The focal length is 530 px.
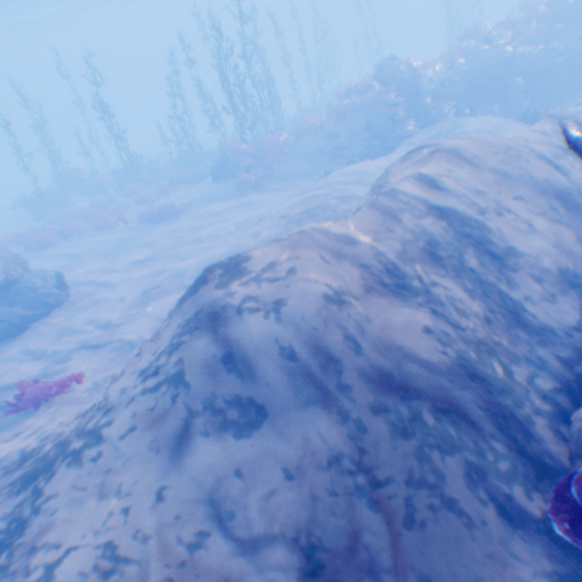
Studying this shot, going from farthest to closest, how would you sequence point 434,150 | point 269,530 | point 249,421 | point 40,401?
point 40,401 → point 434,150 → point 249,421 → point 269,530

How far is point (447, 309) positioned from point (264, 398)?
8.58ft

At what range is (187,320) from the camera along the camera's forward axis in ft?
20.1

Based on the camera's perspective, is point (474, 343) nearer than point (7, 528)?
No

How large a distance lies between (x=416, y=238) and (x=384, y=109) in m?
18.1

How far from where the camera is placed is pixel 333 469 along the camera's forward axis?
485 cm

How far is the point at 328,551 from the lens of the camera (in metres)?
4.51

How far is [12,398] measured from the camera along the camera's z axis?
1221cm

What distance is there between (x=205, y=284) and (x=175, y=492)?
98.6 inches

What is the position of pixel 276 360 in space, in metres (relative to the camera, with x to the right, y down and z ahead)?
(-0.14, 0.74, 5.42)

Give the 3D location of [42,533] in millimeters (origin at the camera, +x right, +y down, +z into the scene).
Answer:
(-2403, 2369, 5021)

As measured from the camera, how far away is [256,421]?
5164mm

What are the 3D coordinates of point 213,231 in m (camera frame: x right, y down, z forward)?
(-2.82, -2.07, 20.20)

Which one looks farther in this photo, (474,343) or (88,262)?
(88,262)

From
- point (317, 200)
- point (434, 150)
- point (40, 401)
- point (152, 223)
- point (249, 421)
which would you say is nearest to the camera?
point (249, 421)

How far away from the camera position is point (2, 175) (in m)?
66.8

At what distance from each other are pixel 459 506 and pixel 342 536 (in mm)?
1238

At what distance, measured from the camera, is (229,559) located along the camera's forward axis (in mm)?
4442

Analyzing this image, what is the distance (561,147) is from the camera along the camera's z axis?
11.5 m

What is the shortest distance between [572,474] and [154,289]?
12759 mm

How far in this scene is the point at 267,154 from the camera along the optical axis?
26.1 m

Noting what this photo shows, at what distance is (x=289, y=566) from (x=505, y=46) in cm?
2657
